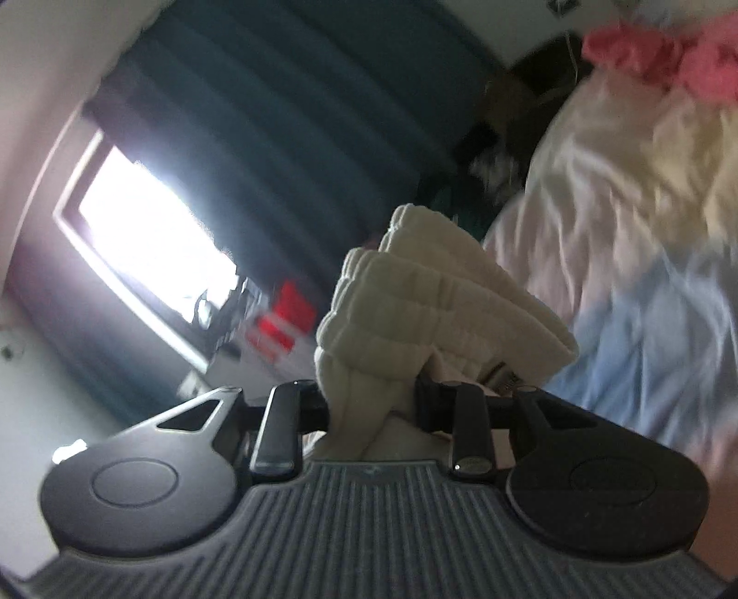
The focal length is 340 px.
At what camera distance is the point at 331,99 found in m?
1.46

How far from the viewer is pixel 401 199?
1611 mm

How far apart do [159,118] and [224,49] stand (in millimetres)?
492

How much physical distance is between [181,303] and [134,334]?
14.63 inches

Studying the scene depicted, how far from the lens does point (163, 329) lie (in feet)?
5.70

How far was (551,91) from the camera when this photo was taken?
39.83 inches

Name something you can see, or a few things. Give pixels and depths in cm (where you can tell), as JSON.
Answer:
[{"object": "bedspread", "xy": [621, 206], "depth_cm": 39.5}, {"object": "bright window", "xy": [151, 222]}, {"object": "curtain", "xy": [300, 114], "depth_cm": 147.4}]

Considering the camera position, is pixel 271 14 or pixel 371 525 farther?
pixel 271 14

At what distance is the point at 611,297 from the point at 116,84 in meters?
2.28

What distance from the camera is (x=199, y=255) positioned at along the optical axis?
5.547ft

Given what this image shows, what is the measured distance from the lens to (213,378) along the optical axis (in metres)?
1.76

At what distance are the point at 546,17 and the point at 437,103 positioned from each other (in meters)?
0.73

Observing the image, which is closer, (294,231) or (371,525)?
(371,525)

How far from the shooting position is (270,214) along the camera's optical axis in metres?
1.55

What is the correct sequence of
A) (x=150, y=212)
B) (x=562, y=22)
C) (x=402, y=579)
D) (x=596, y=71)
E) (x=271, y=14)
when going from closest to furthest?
(x=402, y=579) → (x=596, y=71) → (x=562, y=22) → (x=271, y=14) → (x=150, y=212)

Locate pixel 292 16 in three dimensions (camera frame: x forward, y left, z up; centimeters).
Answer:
(134.0, 43.3, 143.0)

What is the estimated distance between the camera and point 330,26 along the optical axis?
138.0 cm

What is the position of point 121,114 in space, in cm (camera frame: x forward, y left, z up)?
(130.7, 138.8, 95.3)
